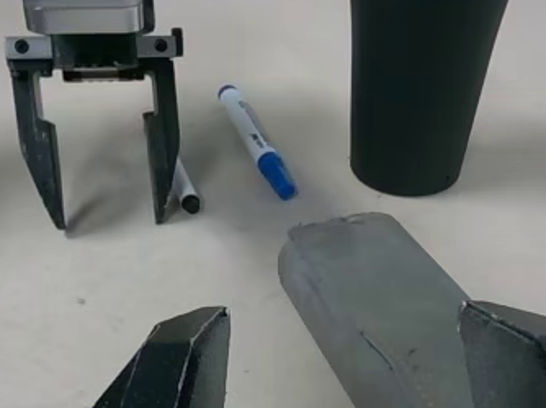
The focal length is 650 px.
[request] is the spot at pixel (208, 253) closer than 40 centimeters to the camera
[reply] yes
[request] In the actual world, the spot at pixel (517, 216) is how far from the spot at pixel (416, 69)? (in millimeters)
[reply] approximately 88 millimeters
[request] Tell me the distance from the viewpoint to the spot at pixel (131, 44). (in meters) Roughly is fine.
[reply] approximately 0.29 meters
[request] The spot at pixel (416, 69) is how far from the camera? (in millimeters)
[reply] approximately 290 millimeters
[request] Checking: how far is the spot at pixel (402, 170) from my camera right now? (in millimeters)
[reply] approximately 319 millimeters
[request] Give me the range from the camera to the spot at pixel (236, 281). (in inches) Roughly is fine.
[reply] approximately 11 inches
